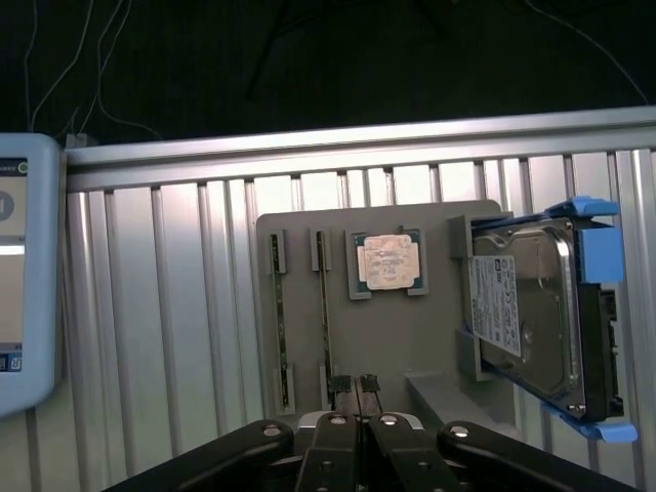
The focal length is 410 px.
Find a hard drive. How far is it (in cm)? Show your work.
Position in the image: (547, 338)
Endpoints: (536, 219), (551, 403)
Size in the image = sqrt((551 - 536)**2 + (403 - 219)**2) = 185 px
Physical size ~ 10.1 cm
Depth = focal length * physical size / size in the image = 410 * 10.1 / 185 = 22.4 cm
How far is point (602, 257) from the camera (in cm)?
18.9
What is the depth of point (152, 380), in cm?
33.9
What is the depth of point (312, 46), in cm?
118.3
